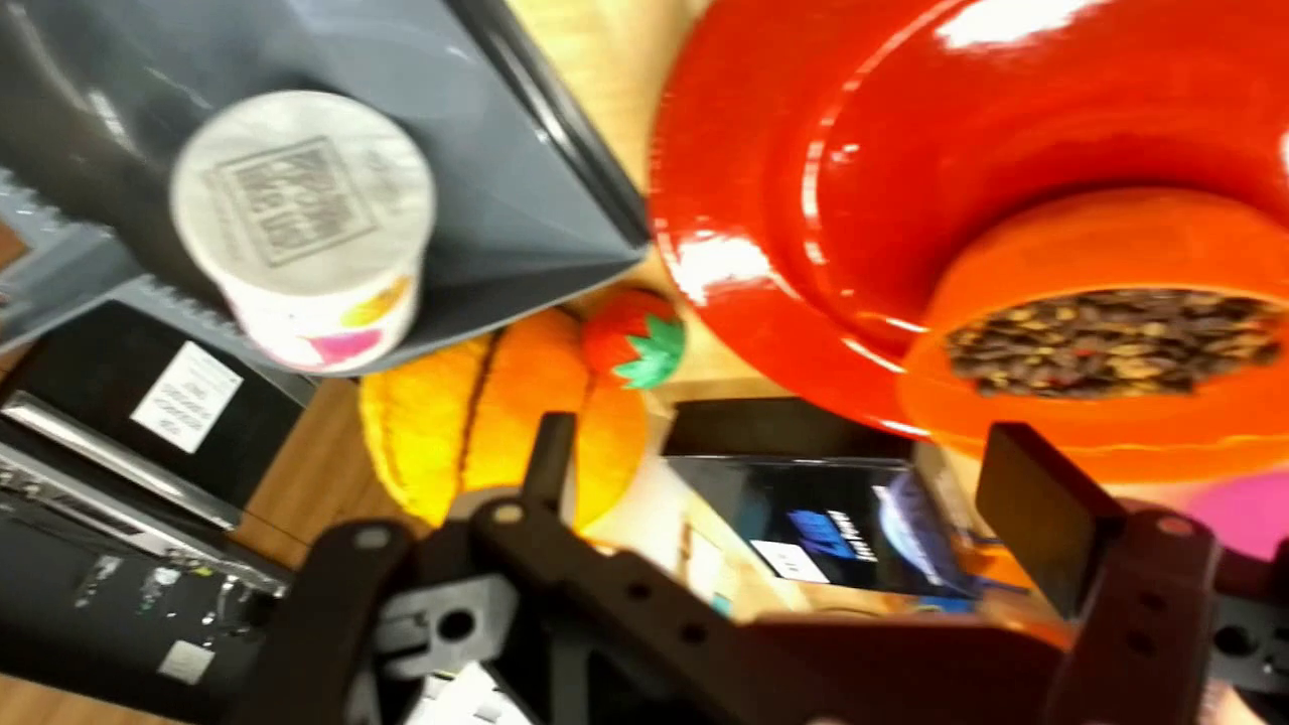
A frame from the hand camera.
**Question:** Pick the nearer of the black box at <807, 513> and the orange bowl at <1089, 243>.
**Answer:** Should be the orange bowl.

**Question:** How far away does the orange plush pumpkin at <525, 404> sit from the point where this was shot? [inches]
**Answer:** Roughly 12.3 in.

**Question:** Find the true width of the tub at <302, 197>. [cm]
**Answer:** That'd be about 8.5 cm.

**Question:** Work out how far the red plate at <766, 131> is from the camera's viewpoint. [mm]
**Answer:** 223 mm, roughly.

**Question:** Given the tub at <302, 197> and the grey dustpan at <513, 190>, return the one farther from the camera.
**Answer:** The grey dustpan is the more distant one.

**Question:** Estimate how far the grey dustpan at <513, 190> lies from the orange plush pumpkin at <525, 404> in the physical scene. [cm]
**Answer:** They're about 8.8 cm apart.

